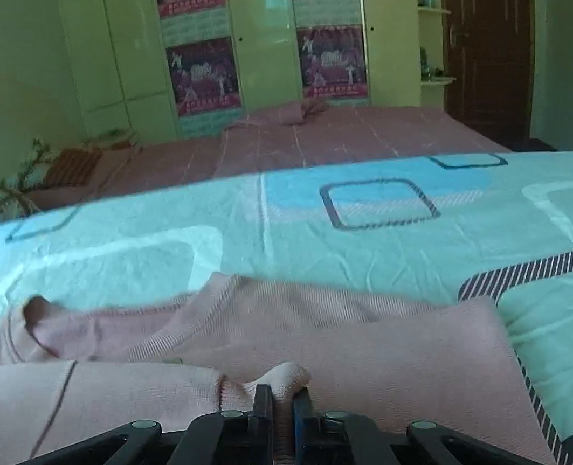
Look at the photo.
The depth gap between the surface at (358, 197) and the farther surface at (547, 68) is 2.18 meters.
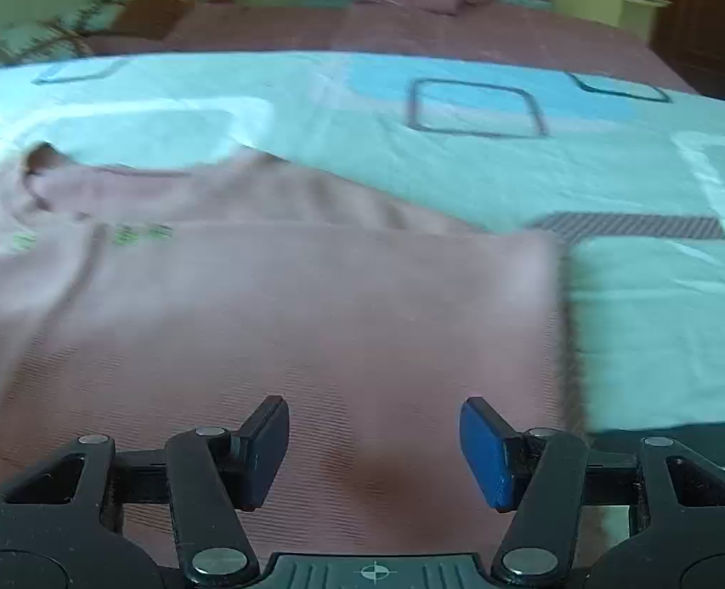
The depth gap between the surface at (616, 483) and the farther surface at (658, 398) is 0.11 meters.
